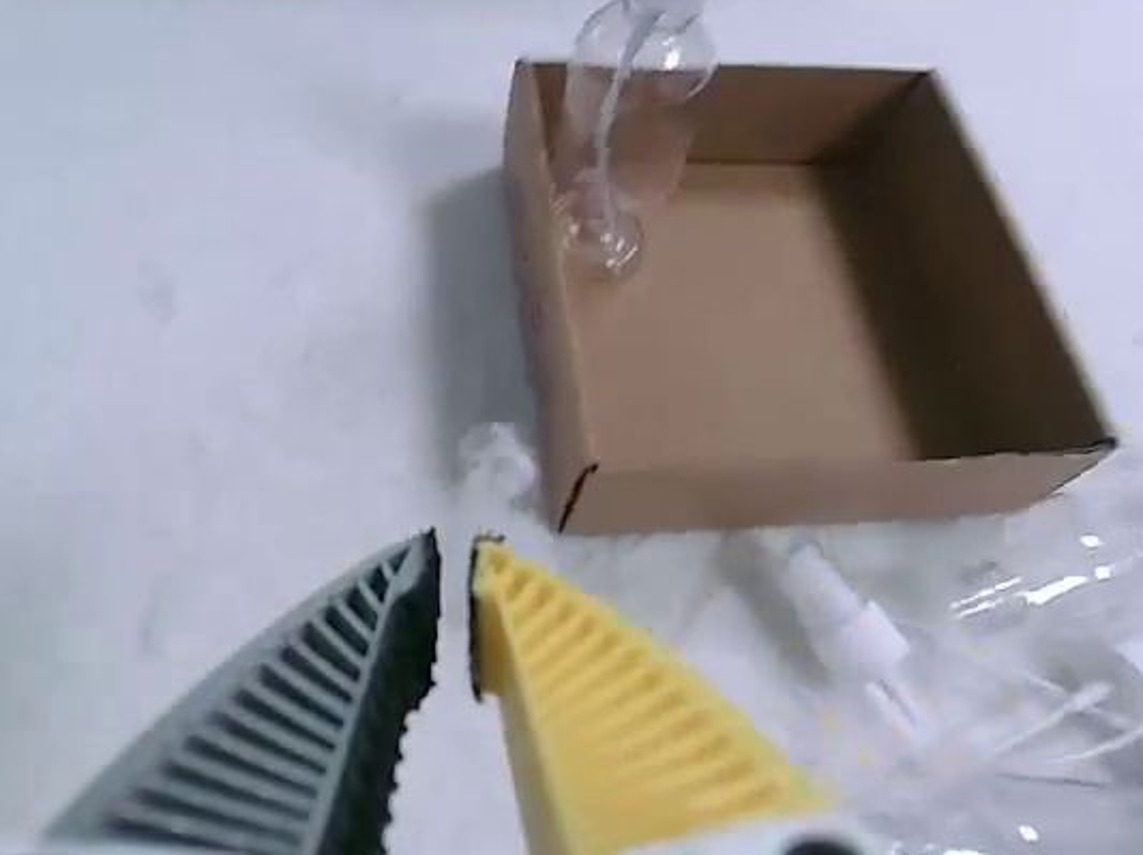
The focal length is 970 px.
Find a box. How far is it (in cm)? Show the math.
Pixel: (966, 247)
Edges: (522, 301), (1036, 273)
Span in the image = sqrt((1036 - 522)**2 + (301 - 273)**2) = 515 px
True span ~ 15.7 cm
Depth = focal length * true span / span in the image = 970 * 15.7 / 515 = 29.6 cm
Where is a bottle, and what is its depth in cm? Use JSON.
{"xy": [631, 108], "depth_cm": 28.6}
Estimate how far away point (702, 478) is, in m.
0.267
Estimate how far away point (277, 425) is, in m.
0.299
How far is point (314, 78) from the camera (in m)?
0.380
